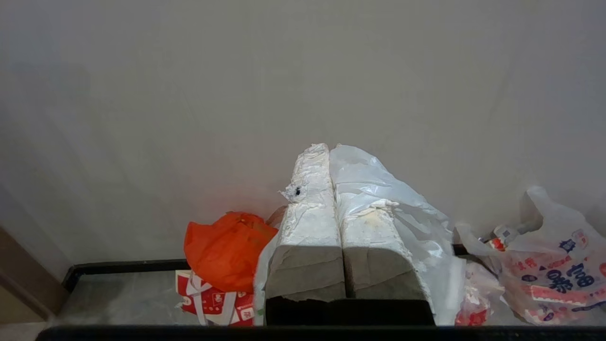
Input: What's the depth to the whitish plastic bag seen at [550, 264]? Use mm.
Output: ~750 mm
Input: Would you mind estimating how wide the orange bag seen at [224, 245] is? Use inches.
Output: ~7.3 in
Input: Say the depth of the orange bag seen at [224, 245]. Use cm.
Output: ~69.2 cm
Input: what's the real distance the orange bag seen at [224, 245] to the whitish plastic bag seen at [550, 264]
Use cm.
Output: ~79.8 cm
